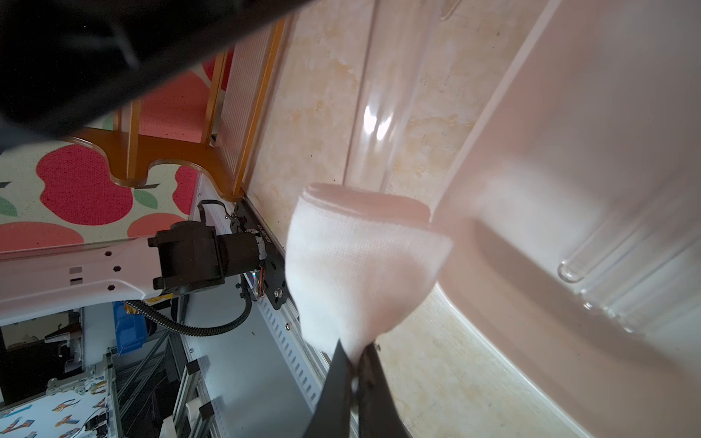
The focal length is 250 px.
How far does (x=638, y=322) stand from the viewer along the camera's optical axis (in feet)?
0.473

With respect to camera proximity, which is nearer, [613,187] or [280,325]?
[613,187]

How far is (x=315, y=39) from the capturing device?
315 millimetres

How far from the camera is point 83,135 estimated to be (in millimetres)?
386

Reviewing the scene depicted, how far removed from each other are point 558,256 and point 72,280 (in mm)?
431

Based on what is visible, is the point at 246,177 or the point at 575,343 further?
the point at 246,177

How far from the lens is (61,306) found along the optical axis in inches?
9.51

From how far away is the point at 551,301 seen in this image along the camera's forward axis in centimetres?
16.9

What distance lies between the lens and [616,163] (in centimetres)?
14.7

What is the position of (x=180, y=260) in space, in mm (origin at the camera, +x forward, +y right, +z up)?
(307, -215, -57)

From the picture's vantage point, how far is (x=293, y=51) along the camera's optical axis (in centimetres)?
34.5

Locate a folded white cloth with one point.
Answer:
[357, 273]

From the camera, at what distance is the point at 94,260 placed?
260 millimetres

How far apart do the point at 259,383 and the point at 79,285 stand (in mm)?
317

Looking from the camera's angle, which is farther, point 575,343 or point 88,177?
point 88,177

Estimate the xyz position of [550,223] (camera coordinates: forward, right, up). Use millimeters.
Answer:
(169, 137, -8)

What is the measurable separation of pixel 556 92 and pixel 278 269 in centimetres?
36.7

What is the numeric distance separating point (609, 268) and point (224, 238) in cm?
41.7
